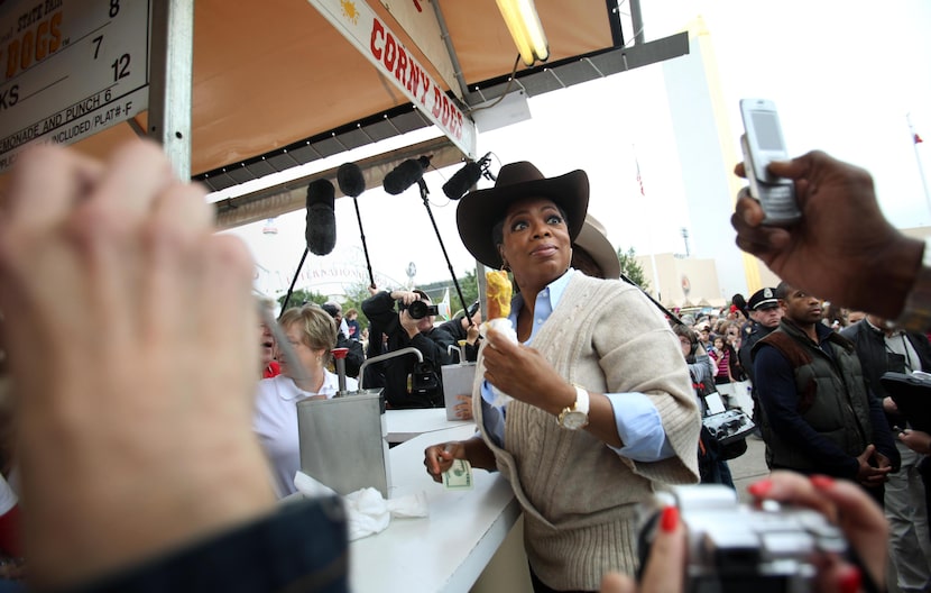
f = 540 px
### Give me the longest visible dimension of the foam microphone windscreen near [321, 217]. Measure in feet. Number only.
0.9

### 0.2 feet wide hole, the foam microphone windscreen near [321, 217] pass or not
No

